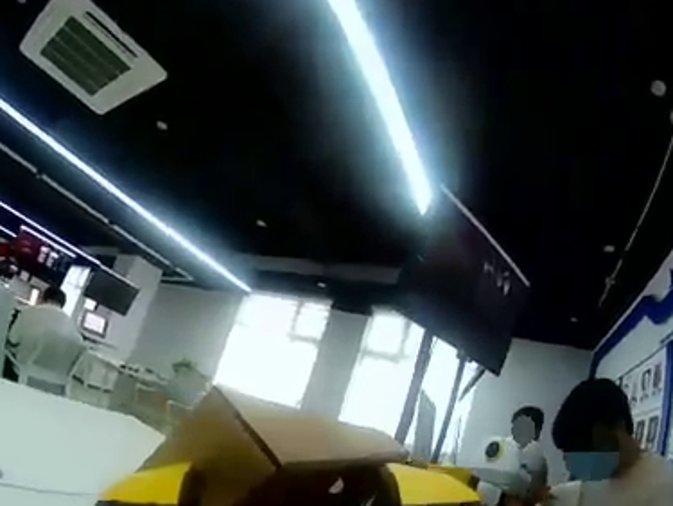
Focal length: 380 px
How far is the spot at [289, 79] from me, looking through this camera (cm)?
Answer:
Roughly 224.0 cm.
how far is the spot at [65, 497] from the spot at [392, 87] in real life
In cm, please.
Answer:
Best guess: 199.2 cm.
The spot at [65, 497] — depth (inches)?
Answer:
It's 12.0 in away.
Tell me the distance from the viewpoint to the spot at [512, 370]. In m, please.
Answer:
Roughly 4.311 m.
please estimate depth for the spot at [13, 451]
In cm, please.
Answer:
Somewhere near 33.8 cm.
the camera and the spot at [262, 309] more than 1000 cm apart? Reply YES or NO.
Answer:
NO
